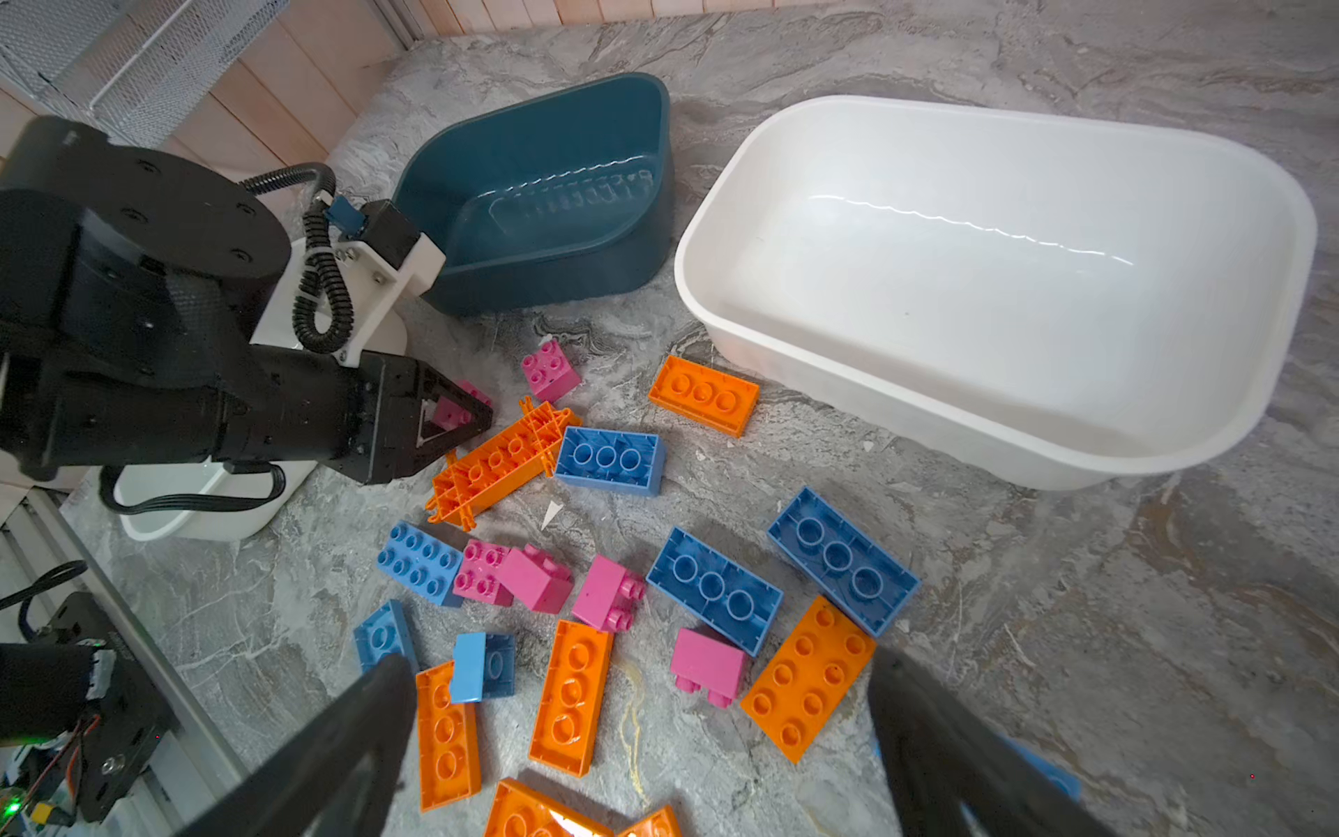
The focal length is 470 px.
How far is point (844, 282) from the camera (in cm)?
30.1
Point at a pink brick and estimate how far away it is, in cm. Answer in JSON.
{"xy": [611, 594], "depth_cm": 24.4}
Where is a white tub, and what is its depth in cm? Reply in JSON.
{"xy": [1029, 286], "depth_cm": 26.3}
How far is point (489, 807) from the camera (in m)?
0.251
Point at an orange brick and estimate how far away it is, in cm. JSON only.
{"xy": [820, 660], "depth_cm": 22.2}
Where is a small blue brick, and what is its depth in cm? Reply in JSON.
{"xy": [736, 602], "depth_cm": 24.0}
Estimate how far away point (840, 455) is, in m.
0.265
